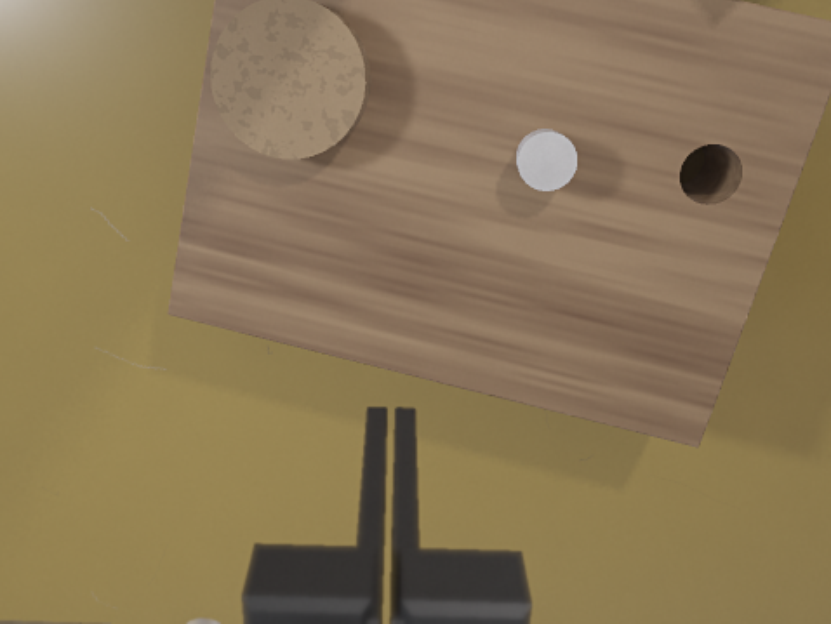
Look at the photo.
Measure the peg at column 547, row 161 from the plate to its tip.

1.1 cm

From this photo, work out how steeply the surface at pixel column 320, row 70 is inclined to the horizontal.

0°

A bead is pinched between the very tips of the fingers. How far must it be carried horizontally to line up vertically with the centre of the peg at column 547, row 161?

4.8 cm

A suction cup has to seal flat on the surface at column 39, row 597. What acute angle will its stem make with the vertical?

0°

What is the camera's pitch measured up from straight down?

18°

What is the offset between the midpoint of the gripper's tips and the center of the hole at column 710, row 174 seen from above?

8.1 cm

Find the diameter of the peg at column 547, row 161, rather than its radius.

1.5 cm

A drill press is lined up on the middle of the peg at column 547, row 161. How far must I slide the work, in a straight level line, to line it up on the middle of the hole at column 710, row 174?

4.4 cm

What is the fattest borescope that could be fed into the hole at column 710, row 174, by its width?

1.6 cm

